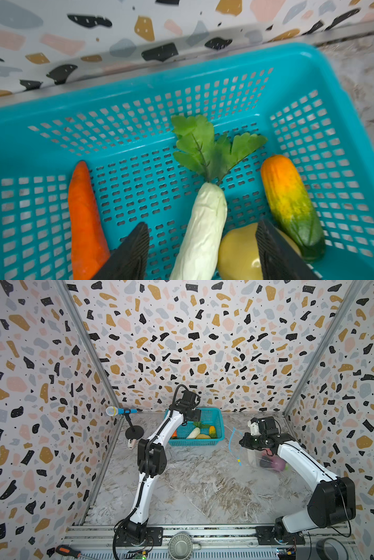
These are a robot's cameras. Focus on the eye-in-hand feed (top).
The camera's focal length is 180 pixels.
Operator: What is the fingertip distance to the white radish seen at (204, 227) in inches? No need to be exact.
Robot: 4 in
